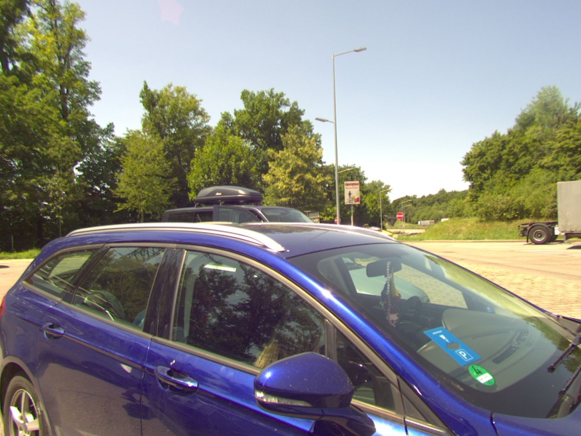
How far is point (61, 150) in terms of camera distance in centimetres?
2815

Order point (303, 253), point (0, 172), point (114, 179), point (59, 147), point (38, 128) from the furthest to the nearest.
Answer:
point (114, 179) → point (38, 128) → point (0, 172) → point (59, 147) → point (303, 253)

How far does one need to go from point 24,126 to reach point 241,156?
1598 centimetres

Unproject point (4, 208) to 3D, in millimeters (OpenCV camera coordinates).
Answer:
(-19682, -629, 28347)

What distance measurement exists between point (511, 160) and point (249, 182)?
28.4m

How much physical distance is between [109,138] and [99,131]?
3.92 feet

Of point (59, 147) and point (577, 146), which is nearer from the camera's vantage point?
point (59, 147)

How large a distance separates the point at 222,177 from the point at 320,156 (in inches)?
484

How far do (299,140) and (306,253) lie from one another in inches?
901

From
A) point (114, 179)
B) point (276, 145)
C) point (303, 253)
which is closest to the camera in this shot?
point (303, 253)

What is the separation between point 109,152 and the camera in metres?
38.8

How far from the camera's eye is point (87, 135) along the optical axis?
36.3 metres

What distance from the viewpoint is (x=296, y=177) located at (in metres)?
23.9

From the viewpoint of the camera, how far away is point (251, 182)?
118 feet

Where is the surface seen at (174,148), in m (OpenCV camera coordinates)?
(-12.27, -7.09, 44.29)

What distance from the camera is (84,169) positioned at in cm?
3693

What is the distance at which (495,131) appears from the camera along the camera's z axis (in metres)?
49.3

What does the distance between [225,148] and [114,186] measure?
10395 millimetres

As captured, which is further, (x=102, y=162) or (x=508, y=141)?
(x=508, y=141)

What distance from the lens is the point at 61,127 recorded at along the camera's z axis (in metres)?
31.1

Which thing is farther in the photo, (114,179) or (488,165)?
(488,165)

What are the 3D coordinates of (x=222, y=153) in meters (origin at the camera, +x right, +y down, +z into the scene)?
(-5.63, -5.21, 34.96)

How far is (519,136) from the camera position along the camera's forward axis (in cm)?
5003
